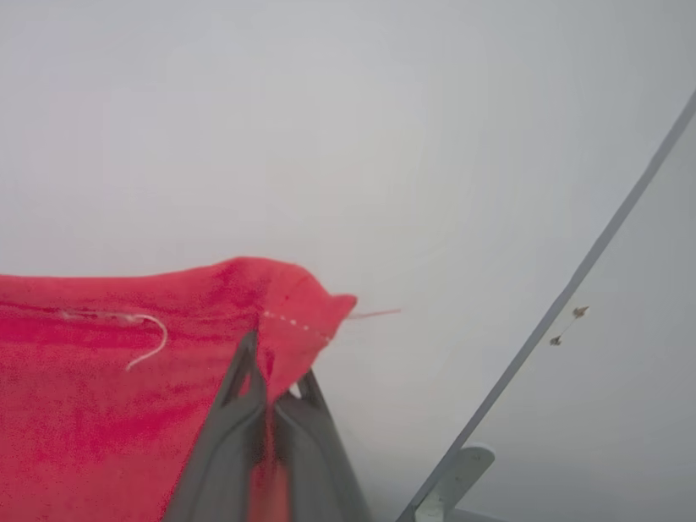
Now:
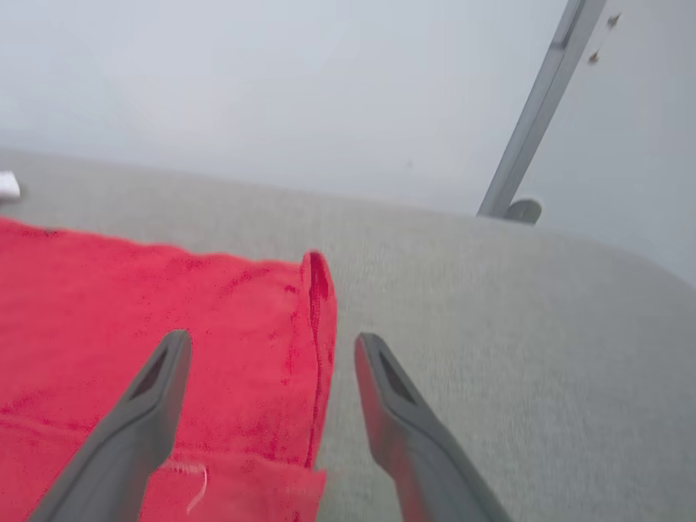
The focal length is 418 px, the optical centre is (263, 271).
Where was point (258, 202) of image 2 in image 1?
out of view
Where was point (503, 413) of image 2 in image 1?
out of view
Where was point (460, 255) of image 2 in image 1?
out of view
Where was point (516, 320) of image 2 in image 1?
out of view
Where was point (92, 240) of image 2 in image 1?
out of view
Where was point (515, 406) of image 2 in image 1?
out of view
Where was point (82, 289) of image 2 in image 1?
out of view
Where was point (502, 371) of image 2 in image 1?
out of view
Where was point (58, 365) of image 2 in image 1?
out of view
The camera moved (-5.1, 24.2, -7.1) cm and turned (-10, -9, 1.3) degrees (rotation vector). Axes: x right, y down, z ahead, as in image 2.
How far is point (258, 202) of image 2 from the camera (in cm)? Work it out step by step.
In image 1: out of view, so can't triangulate
Estimated depth ≈ 37.4 cm
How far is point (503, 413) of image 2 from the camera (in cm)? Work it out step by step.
In image 1: out of view, so can't triangulate
Estimated depth ≈ 23.3 cm
